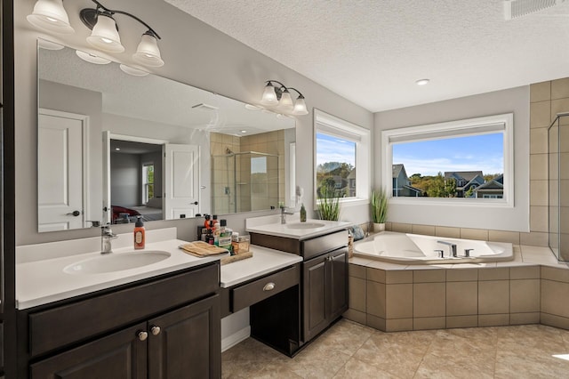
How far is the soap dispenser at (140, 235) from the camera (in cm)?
154.6
